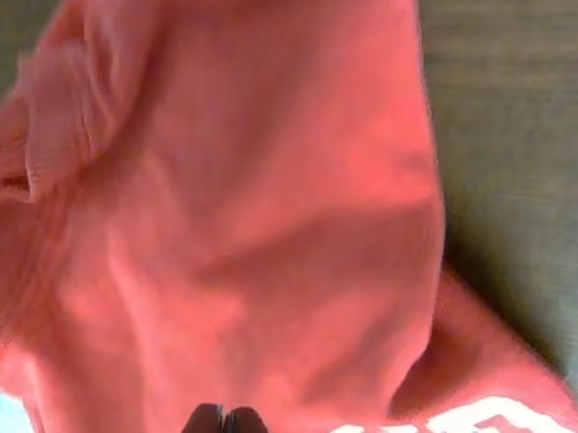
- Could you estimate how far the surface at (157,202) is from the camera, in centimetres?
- 17.7 cm.
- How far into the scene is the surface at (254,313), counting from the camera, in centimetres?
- 17.7 cm.
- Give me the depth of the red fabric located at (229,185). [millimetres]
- 173 mm.
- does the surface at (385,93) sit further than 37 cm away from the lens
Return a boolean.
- False
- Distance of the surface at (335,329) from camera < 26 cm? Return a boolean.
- True
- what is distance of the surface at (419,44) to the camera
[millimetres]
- 159 mm.
